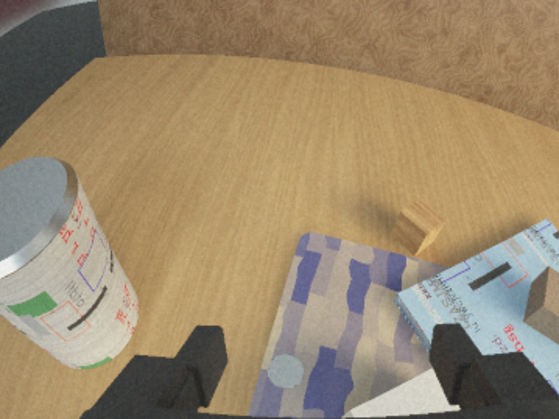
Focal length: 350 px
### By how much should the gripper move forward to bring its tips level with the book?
125 mm

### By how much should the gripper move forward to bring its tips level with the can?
10 mm

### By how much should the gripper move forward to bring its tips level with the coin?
75 mm

